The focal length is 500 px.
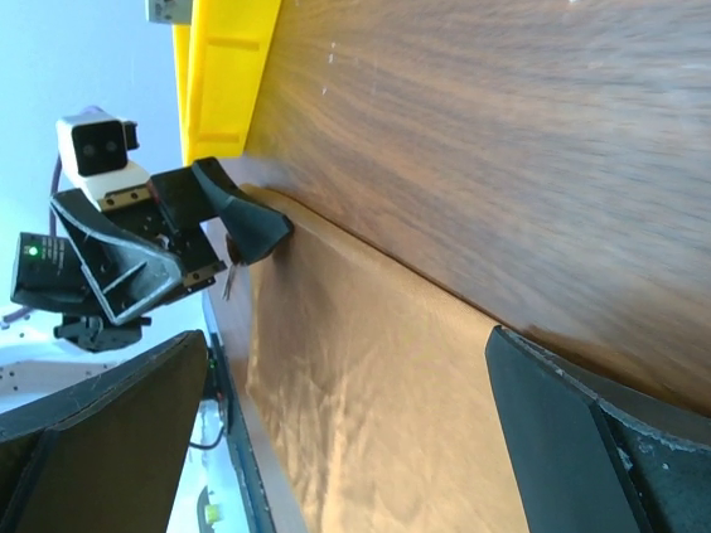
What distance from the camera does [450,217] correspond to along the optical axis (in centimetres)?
17.7

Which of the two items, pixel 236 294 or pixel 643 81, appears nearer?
pixel 643 81

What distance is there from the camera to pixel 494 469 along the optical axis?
0.519 ft

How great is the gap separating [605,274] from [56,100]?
931 millimetres

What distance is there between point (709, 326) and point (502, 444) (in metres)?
0.08

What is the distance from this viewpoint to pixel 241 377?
2.168ft

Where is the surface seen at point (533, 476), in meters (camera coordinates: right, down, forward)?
(0.042, 0.049, 0.114)

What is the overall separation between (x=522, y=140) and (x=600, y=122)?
2.7 cm

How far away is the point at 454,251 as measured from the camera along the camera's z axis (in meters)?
0.17

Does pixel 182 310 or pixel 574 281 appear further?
pixel 182 310

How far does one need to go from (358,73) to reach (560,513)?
0.21 m

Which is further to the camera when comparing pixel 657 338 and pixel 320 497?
pixel 320 497

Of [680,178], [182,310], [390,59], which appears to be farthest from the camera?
[182,310]

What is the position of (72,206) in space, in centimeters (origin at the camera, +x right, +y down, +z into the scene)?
(-19.4, -4.1, 33.6)

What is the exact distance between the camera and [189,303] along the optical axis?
1049mm

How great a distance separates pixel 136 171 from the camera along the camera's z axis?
15.96 inches

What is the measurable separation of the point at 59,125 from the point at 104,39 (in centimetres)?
53.6

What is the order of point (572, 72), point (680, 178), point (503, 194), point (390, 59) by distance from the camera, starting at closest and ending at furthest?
point (680, 178)
point (572, 72)
point (503, 194)
point (390, 59)

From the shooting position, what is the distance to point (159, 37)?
82.9 centimetres

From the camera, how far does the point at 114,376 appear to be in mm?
103

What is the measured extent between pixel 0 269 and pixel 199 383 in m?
0.95

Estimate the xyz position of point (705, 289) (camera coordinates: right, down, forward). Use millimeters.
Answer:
(68, 4, 96)

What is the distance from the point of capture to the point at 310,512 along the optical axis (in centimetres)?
36.5
